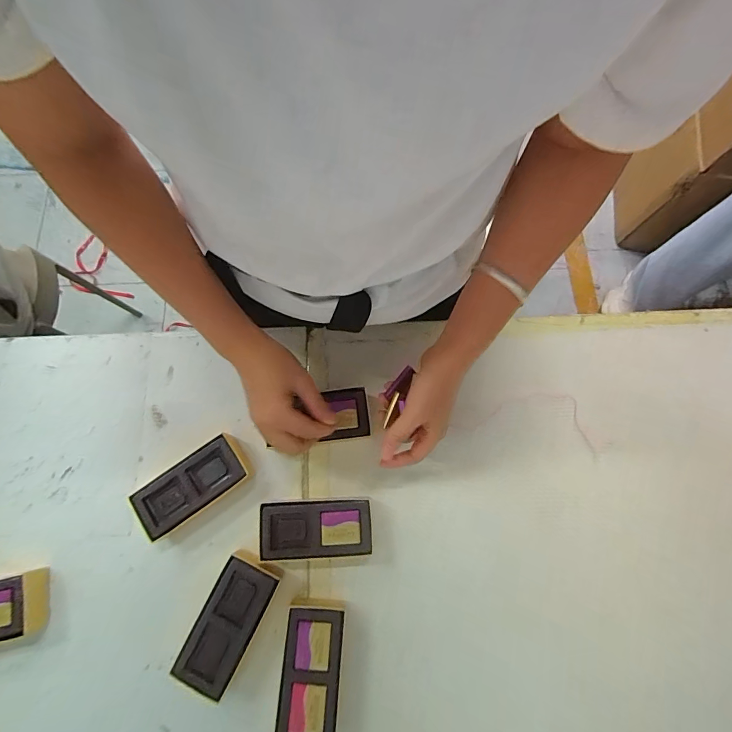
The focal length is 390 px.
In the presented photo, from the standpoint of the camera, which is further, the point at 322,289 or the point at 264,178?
the point at 322,289

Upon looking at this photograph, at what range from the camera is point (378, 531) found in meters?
0.42

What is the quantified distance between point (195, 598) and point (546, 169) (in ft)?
1.67

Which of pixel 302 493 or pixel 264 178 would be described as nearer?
pixel 264 178

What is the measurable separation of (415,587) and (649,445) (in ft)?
1.05

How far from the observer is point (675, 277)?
1.00 metres

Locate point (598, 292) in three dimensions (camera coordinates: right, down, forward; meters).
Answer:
(0.797, -0.253, 1.329)

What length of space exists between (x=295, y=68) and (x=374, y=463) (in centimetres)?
36.3

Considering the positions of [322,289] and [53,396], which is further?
[53,396]

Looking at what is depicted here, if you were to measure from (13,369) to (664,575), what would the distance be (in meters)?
0.77

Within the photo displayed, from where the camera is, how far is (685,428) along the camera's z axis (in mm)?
466

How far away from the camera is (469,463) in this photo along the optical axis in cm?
44.1

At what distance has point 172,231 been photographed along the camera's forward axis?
12.77 inches

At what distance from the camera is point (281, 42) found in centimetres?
16.0

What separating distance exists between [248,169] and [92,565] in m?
0.44

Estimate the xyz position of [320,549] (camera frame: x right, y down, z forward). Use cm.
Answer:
(-4.6, 18.3, 38.7)

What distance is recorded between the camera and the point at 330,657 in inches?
14.23

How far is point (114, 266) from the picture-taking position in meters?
1.27

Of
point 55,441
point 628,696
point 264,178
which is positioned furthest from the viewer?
point 55,441

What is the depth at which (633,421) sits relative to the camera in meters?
0.46

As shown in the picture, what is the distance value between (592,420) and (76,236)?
1.71 m

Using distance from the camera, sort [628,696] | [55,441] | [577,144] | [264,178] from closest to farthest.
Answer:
[264,178]
[577,144]
[628,696]
[55,441]

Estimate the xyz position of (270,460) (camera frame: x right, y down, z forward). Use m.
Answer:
(-0.108, 0.108, 0.440)
